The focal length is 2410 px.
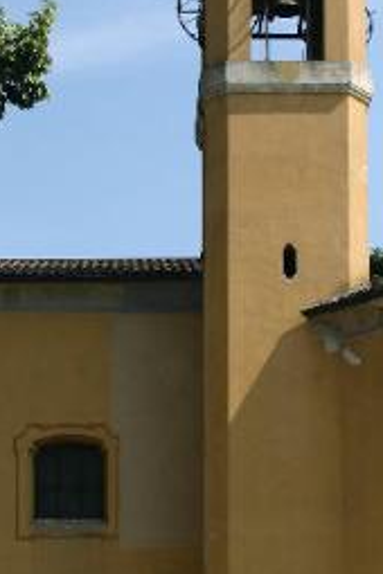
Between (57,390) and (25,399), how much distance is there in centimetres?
51

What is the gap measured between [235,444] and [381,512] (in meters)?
2.37

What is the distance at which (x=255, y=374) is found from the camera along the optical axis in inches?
1381

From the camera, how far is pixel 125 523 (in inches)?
1444

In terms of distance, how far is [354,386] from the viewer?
34883 mm

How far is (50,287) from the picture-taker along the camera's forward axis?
3729 cm

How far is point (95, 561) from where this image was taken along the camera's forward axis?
36.5 m

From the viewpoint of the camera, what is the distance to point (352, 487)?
113 ft

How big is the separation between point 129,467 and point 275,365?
3.26 meters

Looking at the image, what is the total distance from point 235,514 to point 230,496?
0.27m

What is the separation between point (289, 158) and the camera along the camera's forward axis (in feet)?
117

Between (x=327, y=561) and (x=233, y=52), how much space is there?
7.76 m

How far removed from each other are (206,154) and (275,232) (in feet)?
5.88

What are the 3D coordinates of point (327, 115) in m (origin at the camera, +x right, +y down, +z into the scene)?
(2.03, -2.55, 36.00)

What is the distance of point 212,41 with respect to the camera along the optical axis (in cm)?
3656

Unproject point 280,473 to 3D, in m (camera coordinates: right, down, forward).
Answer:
(1.28, 2.69, 34.70)

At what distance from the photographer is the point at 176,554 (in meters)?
36.5

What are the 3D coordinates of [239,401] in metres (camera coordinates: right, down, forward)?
(0.70, 1.66, 34.91)
